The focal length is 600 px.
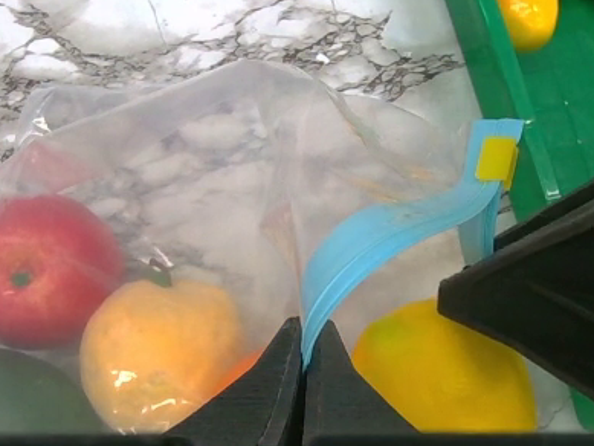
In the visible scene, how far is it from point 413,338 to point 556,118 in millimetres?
246

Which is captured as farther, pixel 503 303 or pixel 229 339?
pixel 229 339

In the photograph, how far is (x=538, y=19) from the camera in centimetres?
34.1

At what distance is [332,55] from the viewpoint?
381 millimetres

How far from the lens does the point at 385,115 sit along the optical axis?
0.373 m

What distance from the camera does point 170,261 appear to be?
335 mm

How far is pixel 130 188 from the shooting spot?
349 mm

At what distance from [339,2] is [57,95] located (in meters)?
0.182

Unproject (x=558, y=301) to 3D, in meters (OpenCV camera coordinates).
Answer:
(0.073, 0.022, 0.162)

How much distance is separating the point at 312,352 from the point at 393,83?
0.960 feet

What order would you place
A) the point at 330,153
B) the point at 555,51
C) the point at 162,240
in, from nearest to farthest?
the point at 162,240, the point at 330,153, the point at 555,51

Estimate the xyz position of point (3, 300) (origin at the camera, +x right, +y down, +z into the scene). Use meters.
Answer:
(-0.125, 0.033, 0.262)

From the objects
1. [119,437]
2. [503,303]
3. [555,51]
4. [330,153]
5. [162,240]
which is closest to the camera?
[119,437]

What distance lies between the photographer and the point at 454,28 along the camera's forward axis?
0.395 m

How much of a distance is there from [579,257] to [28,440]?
0.151 metres

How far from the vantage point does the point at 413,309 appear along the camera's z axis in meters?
0.211

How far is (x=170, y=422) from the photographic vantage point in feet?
0.829

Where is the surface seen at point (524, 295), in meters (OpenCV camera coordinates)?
(0.067, 0.021, 0.172)

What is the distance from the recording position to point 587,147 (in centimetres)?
37.8

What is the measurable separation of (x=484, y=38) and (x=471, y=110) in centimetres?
5.9

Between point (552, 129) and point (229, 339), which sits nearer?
point (229, 339)

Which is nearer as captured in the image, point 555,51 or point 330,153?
point 330,153

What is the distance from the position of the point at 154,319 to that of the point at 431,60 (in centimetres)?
24.3
